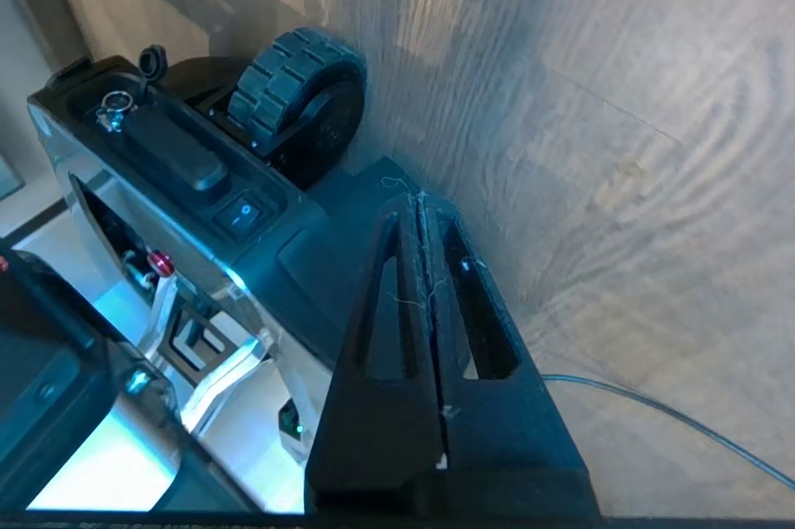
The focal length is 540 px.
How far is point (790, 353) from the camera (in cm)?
39.1
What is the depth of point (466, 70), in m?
0.431
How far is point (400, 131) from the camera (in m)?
0.533
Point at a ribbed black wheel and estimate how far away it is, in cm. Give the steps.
Location: (306, 61)
Opposite edges: (228, 112), (346, 46)
Size in pixels = sqrt((346 - 228)^2 + (112 - 46)^2) = 135 px
True size: about 11.5 cm
Distance = focal length * true size / size in pixels = 540 * 11.5 / 135 = 46.0 cm
